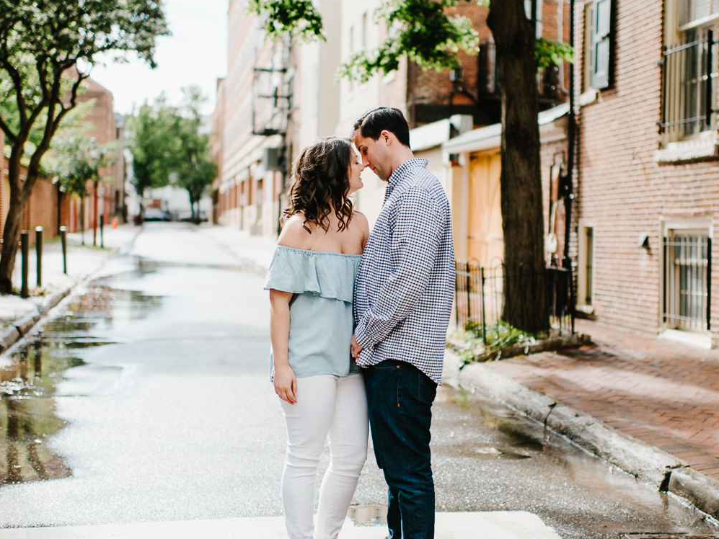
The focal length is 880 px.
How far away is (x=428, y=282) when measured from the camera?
130 inches

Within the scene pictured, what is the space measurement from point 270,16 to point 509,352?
5.82 m

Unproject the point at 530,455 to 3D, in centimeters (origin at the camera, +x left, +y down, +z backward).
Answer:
(-116, 127, -593)

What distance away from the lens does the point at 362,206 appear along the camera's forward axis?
27.5 m

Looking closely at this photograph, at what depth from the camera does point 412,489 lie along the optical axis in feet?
11.0

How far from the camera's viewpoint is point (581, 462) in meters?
5.83

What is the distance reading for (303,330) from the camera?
11.1ft

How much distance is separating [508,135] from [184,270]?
1444 cm

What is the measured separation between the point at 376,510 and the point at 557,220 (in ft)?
32.7

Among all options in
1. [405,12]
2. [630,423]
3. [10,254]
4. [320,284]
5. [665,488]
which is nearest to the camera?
[320,284]

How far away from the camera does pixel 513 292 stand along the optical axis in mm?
10124

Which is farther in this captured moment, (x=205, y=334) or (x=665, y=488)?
(x=205, y=334)

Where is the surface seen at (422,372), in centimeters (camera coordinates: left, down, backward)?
(-24, 39, -332)

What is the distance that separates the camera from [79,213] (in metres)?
47.7

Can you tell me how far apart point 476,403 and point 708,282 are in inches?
160

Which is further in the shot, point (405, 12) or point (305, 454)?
point (405, 12)

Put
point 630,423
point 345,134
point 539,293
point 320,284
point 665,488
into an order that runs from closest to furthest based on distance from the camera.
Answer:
1. point 320,284
2. point 665,488
3. point 630,423
4. point 539,293
5. point 345,134

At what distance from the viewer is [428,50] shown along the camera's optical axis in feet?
41.3

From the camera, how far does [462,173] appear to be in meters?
18.2

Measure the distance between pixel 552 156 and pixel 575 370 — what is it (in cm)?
644

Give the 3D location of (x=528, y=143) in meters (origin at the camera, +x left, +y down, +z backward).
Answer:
(-1.96, -1.47, -10.12)

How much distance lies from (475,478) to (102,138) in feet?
234
